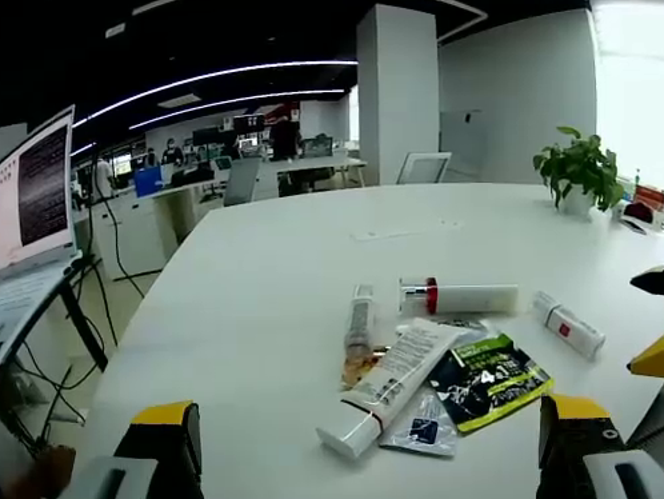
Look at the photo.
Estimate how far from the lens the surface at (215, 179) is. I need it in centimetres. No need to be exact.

Roughly 228 cm.

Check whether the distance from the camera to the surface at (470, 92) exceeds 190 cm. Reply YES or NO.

YES

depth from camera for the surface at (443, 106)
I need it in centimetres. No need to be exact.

Its depth is about 334 cm.

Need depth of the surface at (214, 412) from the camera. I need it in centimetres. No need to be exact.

The camera is 22 cm from the surface at (214, 412).

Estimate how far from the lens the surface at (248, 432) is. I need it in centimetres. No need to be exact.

Its depth is about 20 cm.

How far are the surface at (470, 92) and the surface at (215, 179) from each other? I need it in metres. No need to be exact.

I'd say 3.03 m.

